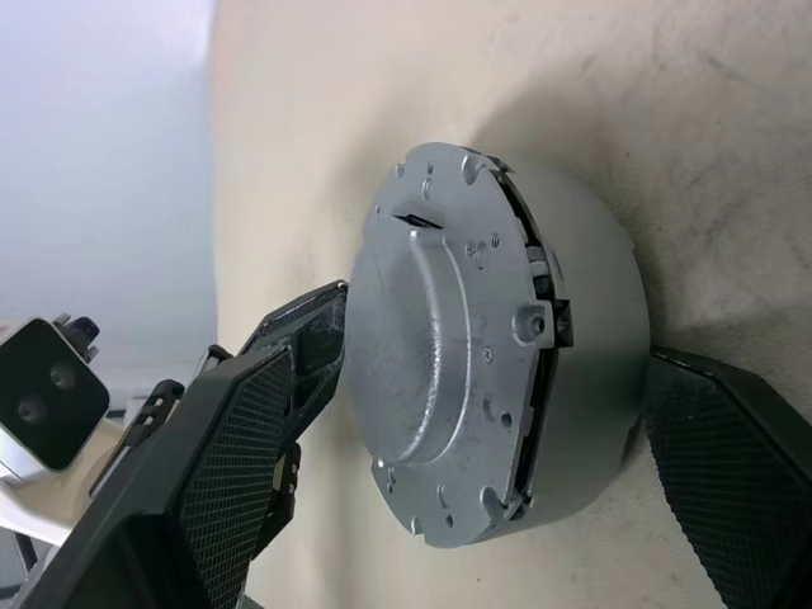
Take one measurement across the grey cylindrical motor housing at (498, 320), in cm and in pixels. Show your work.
True size ≈ 6.6 cm
Edge pixels: (475, 542), (515, 169)
Size in pixels = √((515 - 475)² + (542 - 169)²) = 375 px
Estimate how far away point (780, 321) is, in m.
0.084
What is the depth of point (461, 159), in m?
0.096
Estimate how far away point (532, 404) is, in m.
0.079
